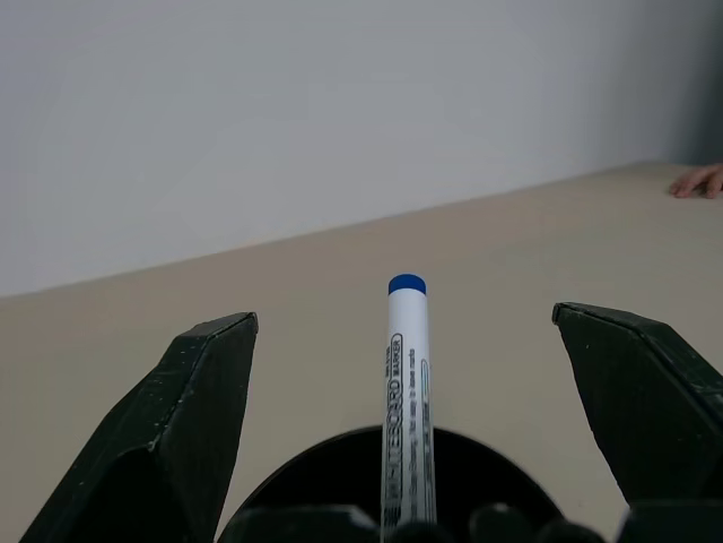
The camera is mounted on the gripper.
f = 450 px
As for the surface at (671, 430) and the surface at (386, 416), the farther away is the surface at (386, 416).
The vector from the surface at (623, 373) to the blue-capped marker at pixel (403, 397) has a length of 0.051 m.
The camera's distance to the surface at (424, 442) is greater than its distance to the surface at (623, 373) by 0.029 m.
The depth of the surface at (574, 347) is 0.095 m.
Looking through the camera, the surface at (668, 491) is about 0.068 m away.
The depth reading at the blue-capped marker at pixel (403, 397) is 0.111 m.
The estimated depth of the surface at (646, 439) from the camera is 0.072 m.
